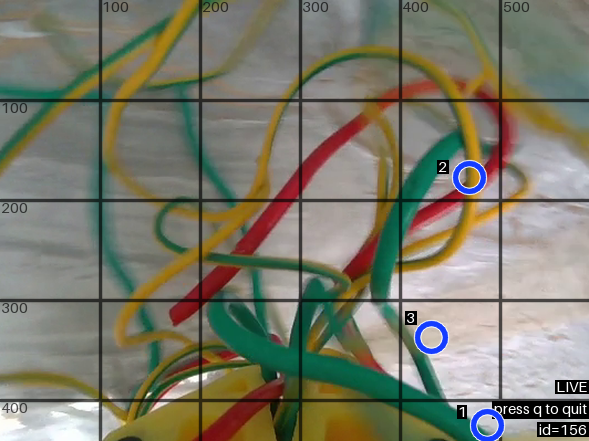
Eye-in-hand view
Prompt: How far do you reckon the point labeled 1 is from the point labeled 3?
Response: 5.0 centimetres

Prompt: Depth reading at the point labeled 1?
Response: 16.7 centimetres

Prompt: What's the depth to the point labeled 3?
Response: 15.1 centimetres

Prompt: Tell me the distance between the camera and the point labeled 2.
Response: 14.6 centimetres

